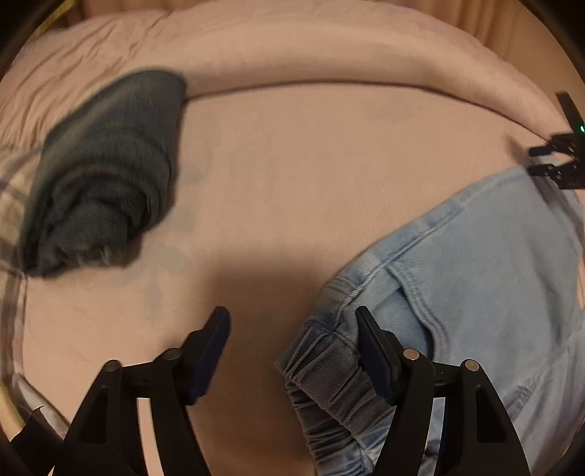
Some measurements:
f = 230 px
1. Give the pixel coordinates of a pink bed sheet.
293,175
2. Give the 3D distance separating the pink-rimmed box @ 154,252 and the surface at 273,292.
I can't tell, because I don't see any pink-rimmed box.
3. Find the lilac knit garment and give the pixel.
I can't find the lilac knit garment in this picture.
